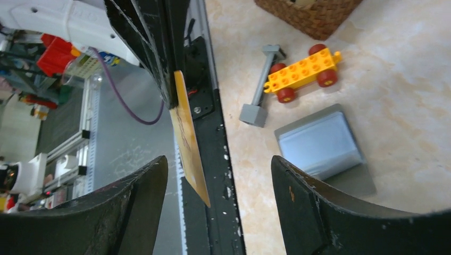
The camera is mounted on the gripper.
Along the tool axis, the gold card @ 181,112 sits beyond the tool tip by 0.9 inches.
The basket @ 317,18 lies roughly 11.0 inches from the fingertips.
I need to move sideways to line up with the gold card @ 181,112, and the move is 1.0 inches left.
